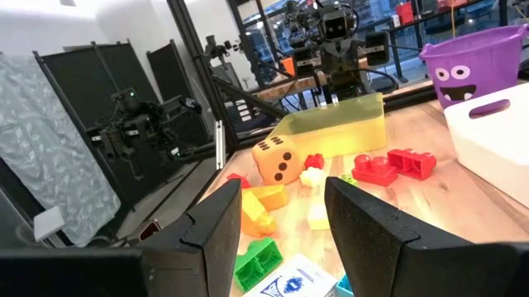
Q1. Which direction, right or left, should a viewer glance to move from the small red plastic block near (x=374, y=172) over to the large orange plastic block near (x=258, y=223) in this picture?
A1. Left

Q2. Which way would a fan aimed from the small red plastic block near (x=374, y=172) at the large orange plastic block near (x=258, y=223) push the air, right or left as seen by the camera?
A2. Left

